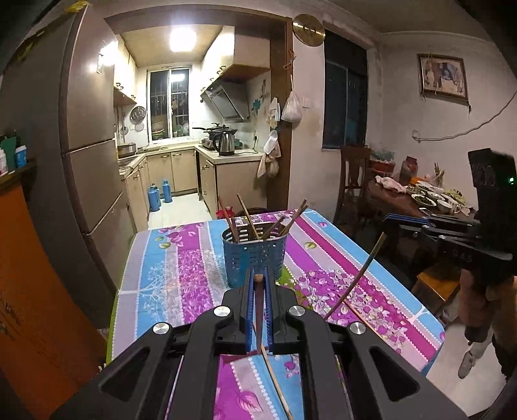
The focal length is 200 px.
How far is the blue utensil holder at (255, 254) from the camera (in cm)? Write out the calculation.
Actual span ~ 14.0 cm
Opposite edges: (224, 258), (284, 250)
Apparent span = sqrt((284 - 224)**2 + (258 - 250)**2) = 61 px
Distance from the camera = focal length * actual span / apparent span = 200 * 14.0 / 61 = 45.9 cm
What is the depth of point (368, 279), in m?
0.493
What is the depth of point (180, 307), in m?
0.410
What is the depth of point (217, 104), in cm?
245.8
